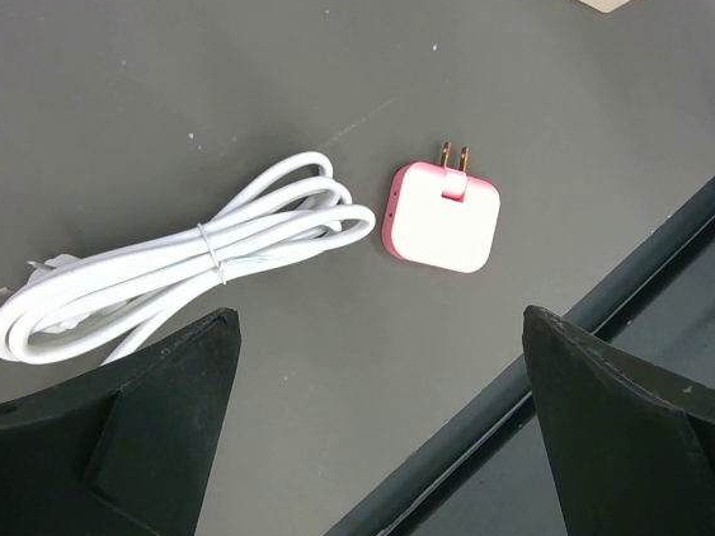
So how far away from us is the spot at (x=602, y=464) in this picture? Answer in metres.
0.094 metres
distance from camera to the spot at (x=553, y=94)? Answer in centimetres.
31.5 centimetres
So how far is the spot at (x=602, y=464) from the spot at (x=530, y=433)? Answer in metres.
0.259 metres
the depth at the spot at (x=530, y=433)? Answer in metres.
0.332 metres
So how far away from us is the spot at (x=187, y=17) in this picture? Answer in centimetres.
24.7 centimetres
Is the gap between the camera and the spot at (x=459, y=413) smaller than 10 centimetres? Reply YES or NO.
NO
